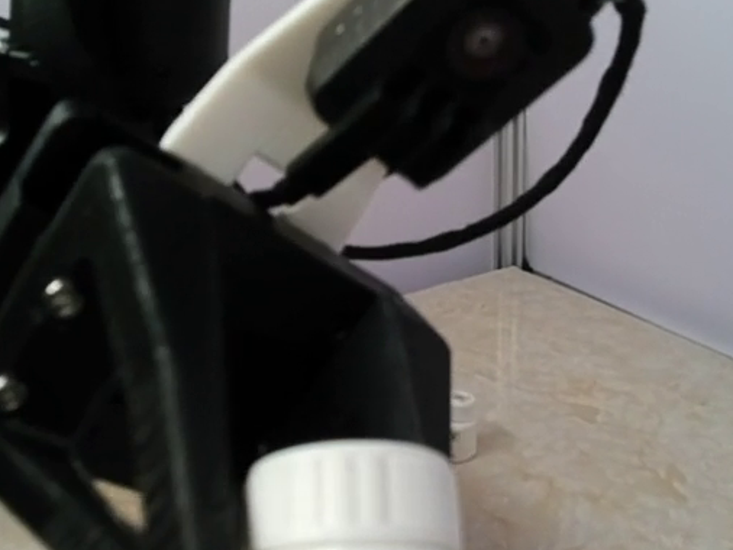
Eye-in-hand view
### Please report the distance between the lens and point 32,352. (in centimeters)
The depth is 11.9 centimeters.

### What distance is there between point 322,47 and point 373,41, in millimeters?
My estimate is 17 millimeters.

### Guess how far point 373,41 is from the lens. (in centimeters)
Depth: 12.9 centimeters.

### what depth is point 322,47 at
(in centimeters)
It's 14.2 centimeters away.

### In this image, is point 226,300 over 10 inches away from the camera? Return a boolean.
false

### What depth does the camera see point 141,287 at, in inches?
4.0 inches, roughly.

